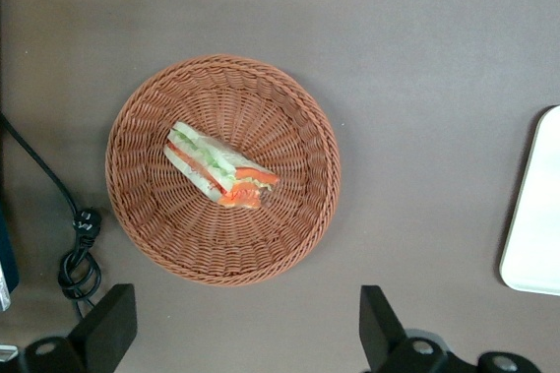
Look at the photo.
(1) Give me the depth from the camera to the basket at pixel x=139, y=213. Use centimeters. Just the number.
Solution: 50.1
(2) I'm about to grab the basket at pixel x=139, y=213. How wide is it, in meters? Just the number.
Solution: 0.290
